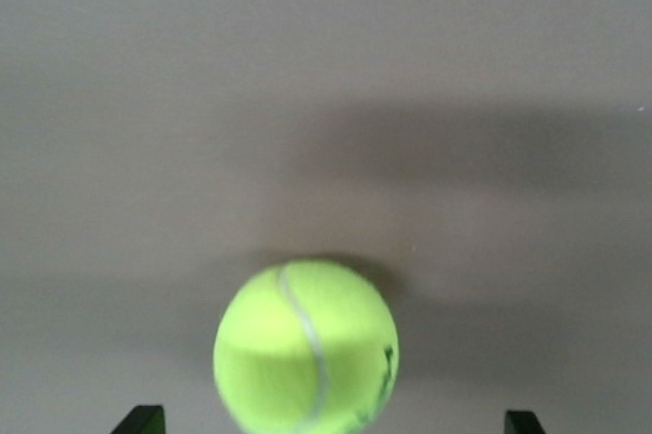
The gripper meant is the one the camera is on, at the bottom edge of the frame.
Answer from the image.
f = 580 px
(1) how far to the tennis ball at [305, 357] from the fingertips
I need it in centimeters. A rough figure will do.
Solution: The tennis ball at [305, 357] is located 2 centimeters from the end effector's fingertips.
